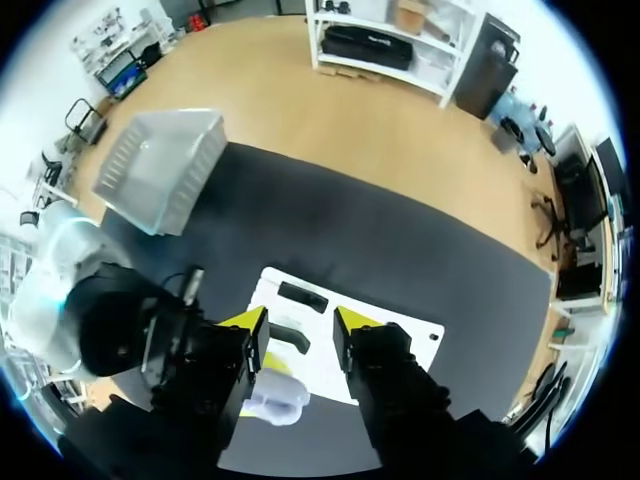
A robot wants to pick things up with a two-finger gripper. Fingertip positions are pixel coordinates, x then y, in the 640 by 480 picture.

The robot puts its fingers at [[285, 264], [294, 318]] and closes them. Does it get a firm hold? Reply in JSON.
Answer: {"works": true}

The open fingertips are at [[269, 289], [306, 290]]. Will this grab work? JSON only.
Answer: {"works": false, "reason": "finger_hits_object"}

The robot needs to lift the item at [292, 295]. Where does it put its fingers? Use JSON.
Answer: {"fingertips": [[297, 310], [309, 282]]}

